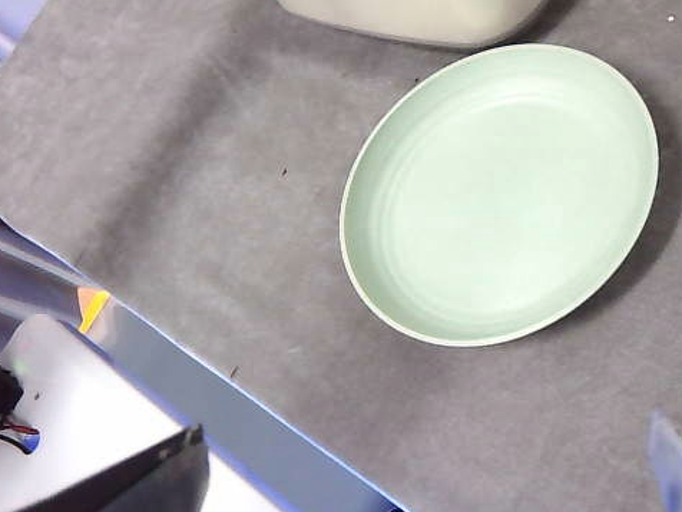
Q: For a two-finger grasp, how wide is the plate at (500, 191)? (Unit: centimetres)
A: Roughly 19.4 centimeters
Q: Checking: how far is the plate at (500, 191) from my camera right now? (Unit: centimetres)
A: Roughly 40.0 centimeters
